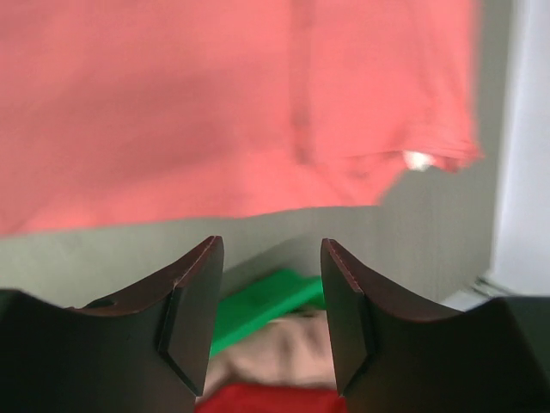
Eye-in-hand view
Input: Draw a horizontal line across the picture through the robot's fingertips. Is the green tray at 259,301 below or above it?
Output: Below.
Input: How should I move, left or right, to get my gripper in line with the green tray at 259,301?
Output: Left.
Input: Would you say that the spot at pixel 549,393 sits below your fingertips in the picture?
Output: Yes.
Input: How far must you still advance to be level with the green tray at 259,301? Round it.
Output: 0.04 m.
